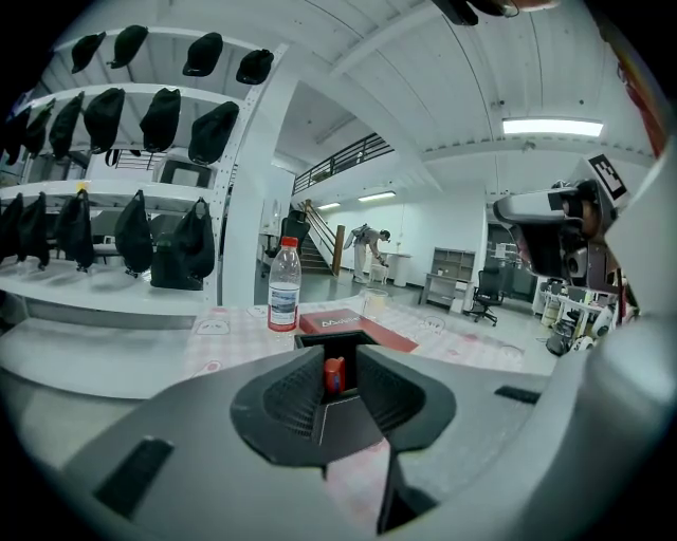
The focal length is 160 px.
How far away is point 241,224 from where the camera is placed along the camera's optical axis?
0.918 metres

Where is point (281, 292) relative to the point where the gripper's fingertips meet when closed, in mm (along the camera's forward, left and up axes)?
(190, 122, 9)

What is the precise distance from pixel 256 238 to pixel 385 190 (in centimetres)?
410.7

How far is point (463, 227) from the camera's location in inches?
112.16

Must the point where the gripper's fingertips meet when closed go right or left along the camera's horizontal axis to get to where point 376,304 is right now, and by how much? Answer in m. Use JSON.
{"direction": "right", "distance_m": 0.113}

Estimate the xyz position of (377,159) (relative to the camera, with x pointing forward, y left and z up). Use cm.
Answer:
(294.5, -78.1, 234.8)

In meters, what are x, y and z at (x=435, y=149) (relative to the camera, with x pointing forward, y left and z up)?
(2.099, -1.615, 2.049)

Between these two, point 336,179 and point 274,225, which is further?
point 336,179

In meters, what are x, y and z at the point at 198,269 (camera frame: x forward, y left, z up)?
(0.439, 0.481, -0.001)

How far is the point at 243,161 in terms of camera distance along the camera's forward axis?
82.2cm

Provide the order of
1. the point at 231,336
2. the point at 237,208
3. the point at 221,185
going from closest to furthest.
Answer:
the point at 231,336 → the point at 221,185 → the point at 237,208

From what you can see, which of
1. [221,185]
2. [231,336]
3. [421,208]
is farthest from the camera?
[421,208]

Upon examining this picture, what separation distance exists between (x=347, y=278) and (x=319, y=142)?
5512 mm

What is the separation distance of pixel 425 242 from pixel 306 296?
2.987 m

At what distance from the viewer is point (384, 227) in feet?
13.948

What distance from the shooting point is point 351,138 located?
4.145 meters

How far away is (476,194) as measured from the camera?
2.607 metres

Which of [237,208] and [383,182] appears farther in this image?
[383,182]

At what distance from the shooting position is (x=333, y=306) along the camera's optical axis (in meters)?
0.607

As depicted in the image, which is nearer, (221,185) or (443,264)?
(221,185)

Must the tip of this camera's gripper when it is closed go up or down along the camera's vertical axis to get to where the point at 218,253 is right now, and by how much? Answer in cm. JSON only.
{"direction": "up", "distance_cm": 11.6}

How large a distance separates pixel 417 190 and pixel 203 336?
453.1cm

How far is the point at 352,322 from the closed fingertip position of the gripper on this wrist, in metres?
0.315

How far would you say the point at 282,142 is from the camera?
526.4cm

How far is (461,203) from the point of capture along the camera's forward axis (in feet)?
9.342

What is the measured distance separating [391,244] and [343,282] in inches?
71.72

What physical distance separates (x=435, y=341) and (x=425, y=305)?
3108mm
